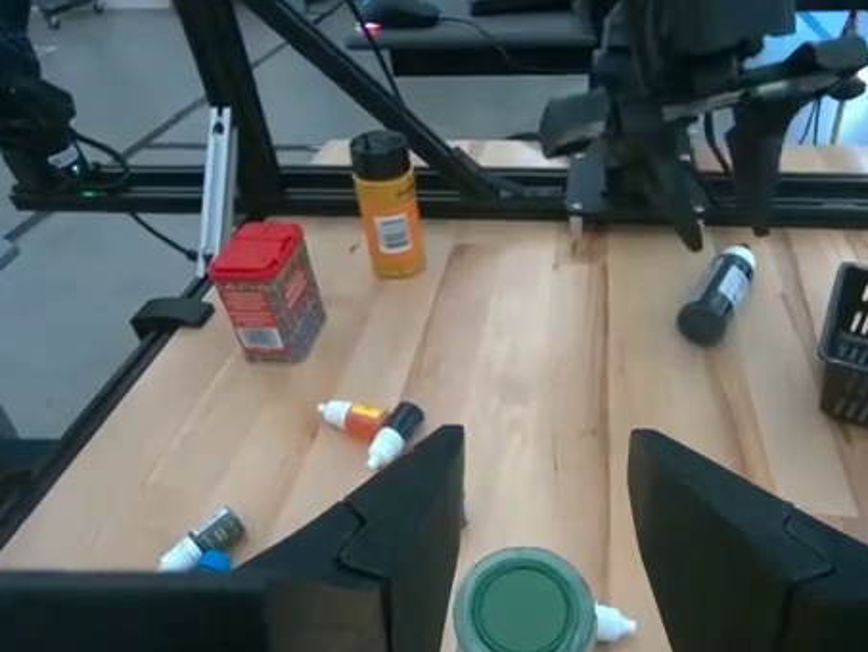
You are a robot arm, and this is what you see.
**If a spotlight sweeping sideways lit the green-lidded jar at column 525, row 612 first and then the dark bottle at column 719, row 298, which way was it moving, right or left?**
Right

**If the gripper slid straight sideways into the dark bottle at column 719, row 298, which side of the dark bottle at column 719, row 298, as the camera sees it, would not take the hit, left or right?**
Right

